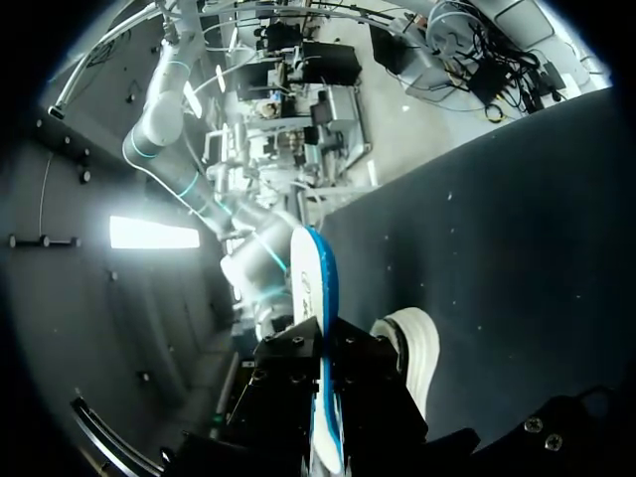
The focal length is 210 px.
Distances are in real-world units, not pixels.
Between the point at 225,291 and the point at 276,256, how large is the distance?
4.89 metres

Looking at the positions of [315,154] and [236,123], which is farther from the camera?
[315,154]

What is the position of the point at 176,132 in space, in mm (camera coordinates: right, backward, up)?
(-369, -373, 279)

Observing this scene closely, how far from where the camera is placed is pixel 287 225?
1.254ft

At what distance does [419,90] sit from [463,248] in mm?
874

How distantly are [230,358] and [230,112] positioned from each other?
589.7 cm

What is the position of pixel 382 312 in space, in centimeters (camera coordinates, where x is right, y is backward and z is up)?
(9.2, -31.5, -10.9)

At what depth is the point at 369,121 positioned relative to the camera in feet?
5.20

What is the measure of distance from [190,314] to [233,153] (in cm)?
322.5

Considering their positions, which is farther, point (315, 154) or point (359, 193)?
point (315, 154)

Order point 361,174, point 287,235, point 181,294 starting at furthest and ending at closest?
point 181,294
point 361,174
point 287,235

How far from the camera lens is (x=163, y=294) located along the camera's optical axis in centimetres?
252.0

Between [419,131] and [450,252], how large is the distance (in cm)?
119.2

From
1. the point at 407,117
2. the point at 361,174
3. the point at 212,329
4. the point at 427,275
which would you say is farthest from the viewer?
the point at 212,329

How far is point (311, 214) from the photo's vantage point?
4.887 feet

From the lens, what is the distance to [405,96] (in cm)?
104.1

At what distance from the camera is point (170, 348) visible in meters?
2.30

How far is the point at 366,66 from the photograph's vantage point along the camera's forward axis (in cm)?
134.8

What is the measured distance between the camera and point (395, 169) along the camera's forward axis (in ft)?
4.56

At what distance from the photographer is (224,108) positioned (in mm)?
4048

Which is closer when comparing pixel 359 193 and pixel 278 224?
pixel 278 224

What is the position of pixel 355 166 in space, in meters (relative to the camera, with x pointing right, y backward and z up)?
(0.322, -2.055, 0.803)

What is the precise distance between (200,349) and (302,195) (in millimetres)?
3832
